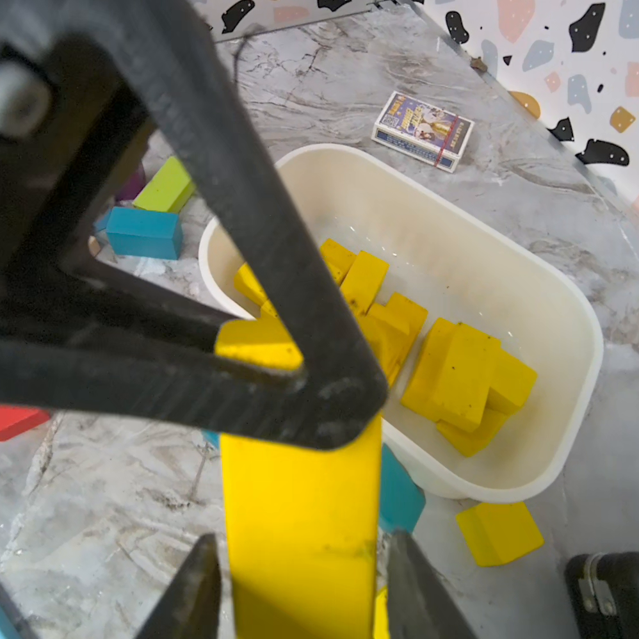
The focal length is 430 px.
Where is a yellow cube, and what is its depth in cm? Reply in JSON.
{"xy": [513, 383], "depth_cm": 28.1}
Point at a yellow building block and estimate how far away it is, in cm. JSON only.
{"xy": [500, 529], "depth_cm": 24.1}
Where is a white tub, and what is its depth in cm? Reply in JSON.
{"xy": [461, 271], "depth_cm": 33.0}
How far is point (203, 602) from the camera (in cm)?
7.7
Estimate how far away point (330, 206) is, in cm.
36.0
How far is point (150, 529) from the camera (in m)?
0.25
